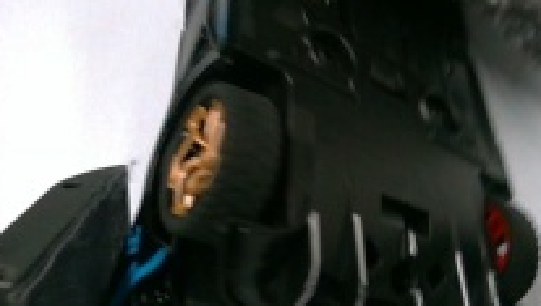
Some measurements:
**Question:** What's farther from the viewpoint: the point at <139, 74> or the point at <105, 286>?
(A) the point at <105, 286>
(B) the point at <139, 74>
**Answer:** B

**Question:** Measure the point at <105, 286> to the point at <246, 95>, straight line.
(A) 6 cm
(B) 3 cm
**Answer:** B

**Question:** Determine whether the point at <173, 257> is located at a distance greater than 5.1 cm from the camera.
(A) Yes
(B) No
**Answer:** A

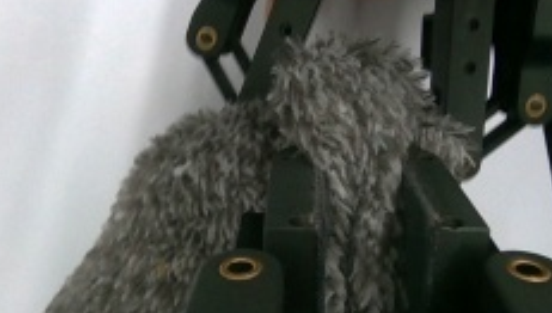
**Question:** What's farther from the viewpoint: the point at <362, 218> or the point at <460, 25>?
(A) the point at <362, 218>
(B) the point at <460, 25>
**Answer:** B

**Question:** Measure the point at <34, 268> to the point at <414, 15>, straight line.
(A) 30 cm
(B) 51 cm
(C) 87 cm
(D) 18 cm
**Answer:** D

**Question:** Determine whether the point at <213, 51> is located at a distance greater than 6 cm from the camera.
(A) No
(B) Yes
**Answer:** B

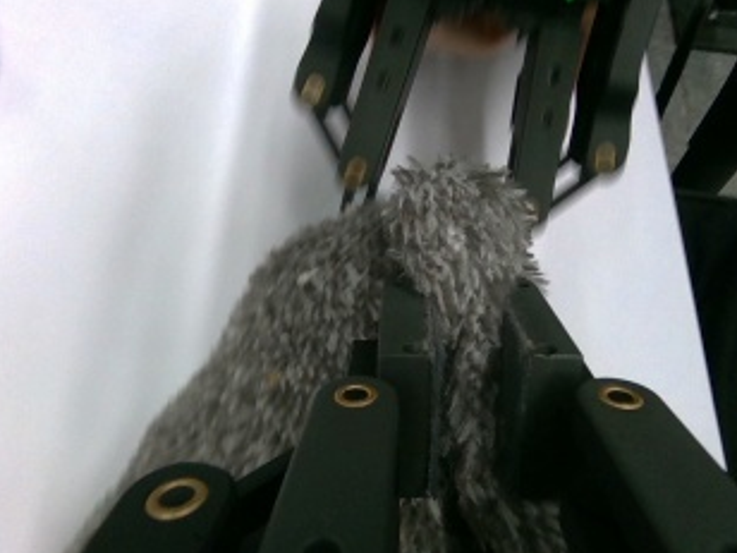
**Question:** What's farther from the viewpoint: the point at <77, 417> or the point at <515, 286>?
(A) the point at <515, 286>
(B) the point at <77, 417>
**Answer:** B

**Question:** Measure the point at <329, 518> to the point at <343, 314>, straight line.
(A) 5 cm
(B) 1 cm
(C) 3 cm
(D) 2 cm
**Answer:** A

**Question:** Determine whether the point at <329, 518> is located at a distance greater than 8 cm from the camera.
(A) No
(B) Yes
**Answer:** A

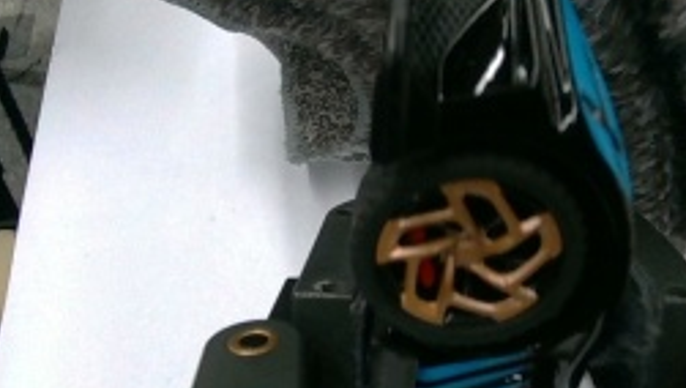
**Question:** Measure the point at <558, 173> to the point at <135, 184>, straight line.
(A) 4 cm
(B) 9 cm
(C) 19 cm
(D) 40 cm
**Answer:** C

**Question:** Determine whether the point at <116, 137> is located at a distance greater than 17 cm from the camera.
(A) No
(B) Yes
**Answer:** B

